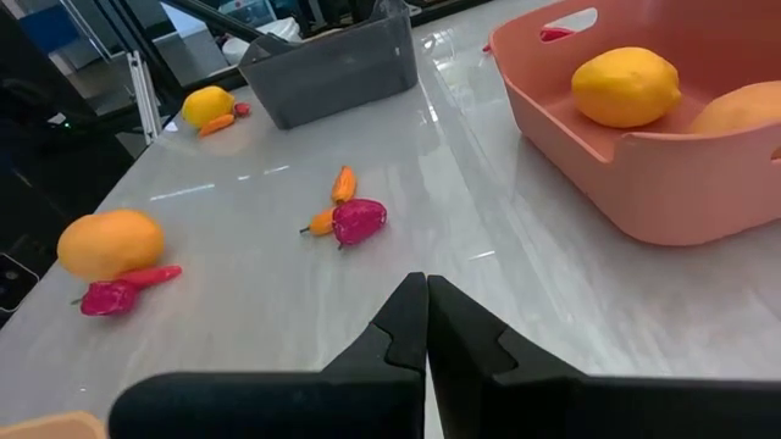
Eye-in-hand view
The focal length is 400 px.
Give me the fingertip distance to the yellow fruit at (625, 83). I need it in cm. 24.4
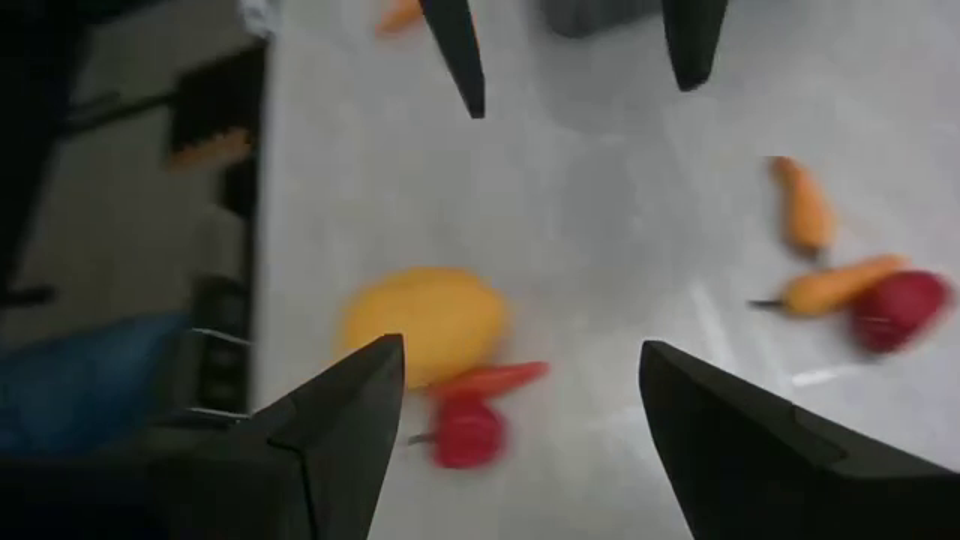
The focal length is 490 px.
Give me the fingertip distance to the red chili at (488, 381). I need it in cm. 12.7
